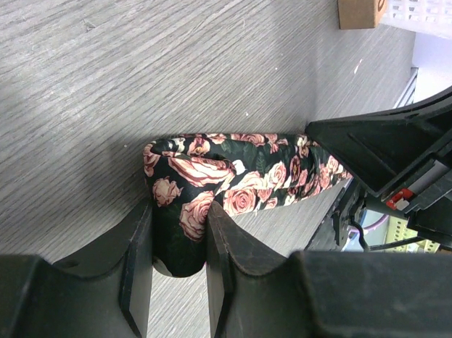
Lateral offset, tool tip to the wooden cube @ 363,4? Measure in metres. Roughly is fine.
Right: 0.16 m.
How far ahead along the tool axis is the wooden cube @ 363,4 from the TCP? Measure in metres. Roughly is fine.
0.19 m.
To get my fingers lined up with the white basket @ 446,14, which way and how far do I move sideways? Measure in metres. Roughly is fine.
Right: 0.23 m.
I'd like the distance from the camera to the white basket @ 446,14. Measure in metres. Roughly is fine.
0.26 m.
